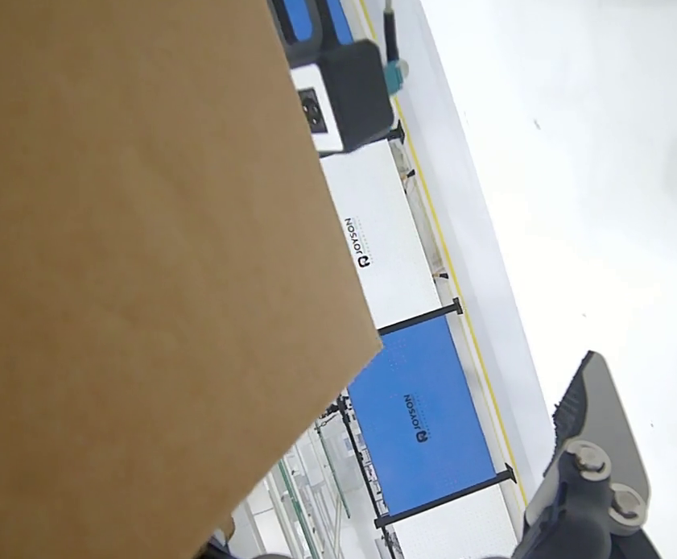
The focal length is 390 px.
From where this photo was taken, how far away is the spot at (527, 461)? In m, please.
Maybe 2.264 m.
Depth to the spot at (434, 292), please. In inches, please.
Looks like 118.0 in.
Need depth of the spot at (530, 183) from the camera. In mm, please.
It's 377 mm away.
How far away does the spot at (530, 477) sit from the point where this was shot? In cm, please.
Roughly 227.6 cm from the viewpoint.
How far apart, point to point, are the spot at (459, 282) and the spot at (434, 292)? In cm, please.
31.4 cm
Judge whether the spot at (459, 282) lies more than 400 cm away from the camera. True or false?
false
